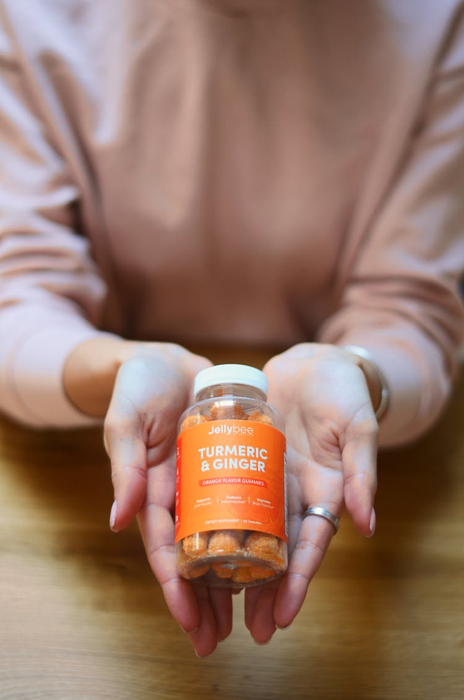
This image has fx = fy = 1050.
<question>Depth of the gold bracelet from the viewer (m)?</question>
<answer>0.731 meters.</answer>
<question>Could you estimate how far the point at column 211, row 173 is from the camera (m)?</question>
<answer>0.842 meters.</answer>
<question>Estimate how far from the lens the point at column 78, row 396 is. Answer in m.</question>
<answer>0.741 meters.</answer>
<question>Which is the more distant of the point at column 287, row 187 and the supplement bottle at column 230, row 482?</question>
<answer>The point at column 287, row 187.</answer>
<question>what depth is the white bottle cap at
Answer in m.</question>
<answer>0.619 meters.</answer>
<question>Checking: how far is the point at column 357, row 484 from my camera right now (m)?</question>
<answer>0.594 meters.</answer>
